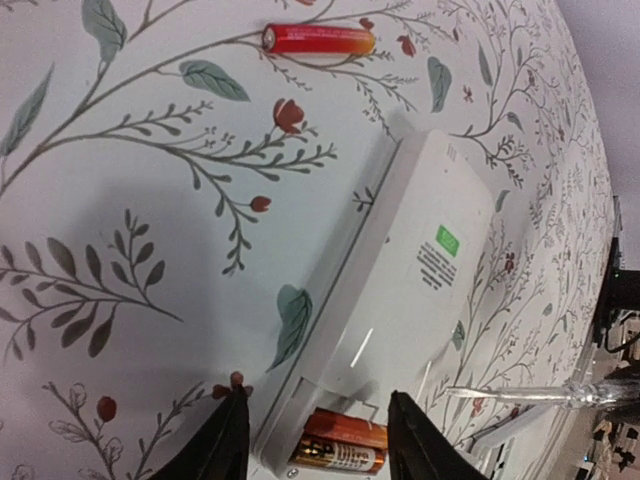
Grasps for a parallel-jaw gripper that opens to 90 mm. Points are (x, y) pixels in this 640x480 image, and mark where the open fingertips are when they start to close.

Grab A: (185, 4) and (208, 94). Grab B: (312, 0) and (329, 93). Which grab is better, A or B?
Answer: B

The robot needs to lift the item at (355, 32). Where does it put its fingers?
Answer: [[307, 7], [329, 84]]

